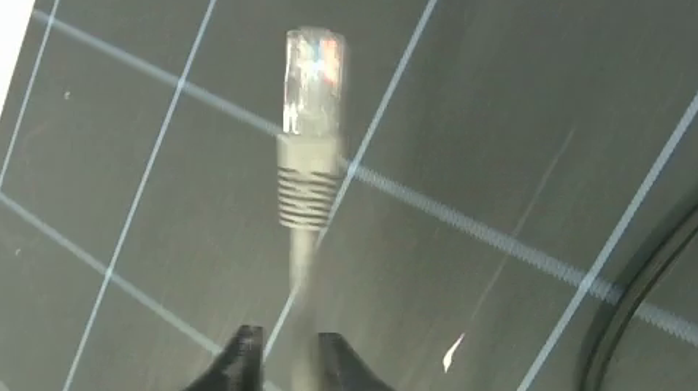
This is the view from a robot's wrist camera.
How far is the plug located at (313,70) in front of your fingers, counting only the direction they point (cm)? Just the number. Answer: 4.5
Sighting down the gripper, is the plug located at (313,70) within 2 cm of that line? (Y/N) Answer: N.
